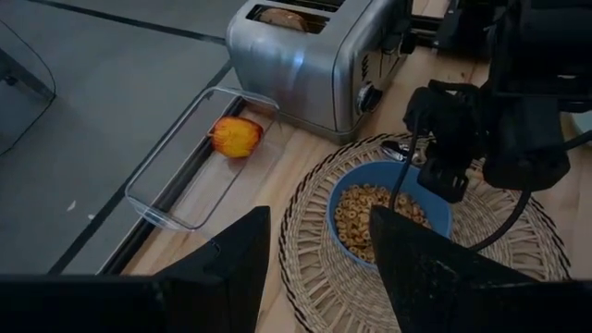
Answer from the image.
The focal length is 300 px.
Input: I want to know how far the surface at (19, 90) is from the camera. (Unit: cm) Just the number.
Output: 236.7
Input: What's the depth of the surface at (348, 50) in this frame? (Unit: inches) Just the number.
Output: 15.9
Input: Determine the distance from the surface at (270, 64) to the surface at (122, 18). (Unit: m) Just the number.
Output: 3.081
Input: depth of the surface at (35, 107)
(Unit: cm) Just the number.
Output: 222.3
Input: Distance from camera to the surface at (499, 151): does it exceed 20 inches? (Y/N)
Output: N
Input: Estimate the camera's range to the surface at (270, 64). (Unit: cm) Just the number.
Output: 47.4
